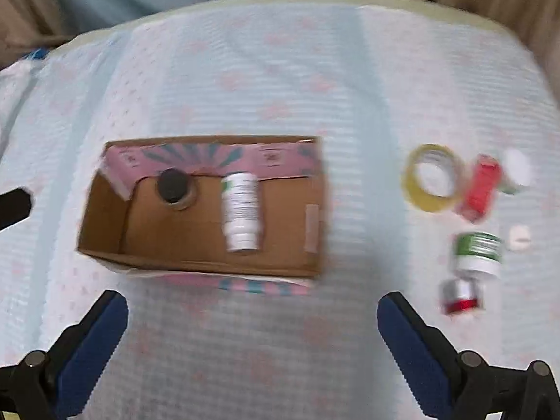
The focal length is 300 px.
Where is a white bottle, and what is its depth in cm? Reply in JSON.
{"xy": [242, 214], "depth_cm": 39.3}
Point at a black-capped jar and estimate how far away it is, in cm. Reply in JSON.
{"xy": [174, 186], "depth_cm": 42.4}
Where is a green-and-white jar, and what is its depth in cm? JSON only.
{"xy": [478, 255], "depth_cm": 29.4}
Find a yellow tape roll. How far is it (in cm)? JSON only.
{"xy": [433, 178], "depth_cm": 39.5}
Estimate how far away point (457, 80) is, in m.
0.438
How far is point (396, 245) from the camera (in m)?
0.375
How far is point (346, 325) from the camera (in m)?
0.350
